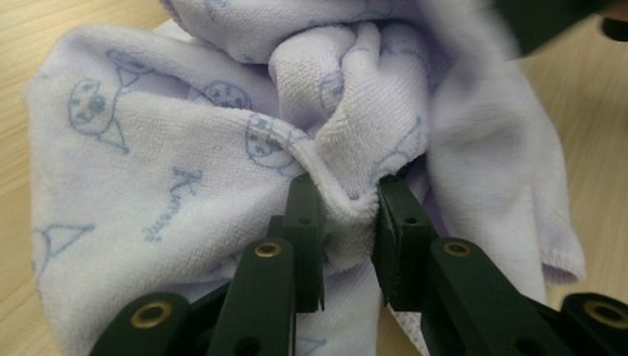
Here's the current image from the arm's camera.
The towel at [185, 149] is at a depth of 11 cm.
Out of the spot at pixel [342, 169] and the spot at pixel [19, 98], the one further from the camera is the spot at pixel [19, 98].
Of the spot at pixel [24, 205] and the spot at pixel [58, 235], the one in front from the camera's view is the spot at pixel [58, 235].
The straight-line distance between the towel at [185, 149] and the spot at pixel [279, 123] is 3 cm.
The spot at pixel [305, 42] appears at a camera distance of 11 cm.
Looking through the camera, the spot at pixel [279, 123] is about 10 cm away.
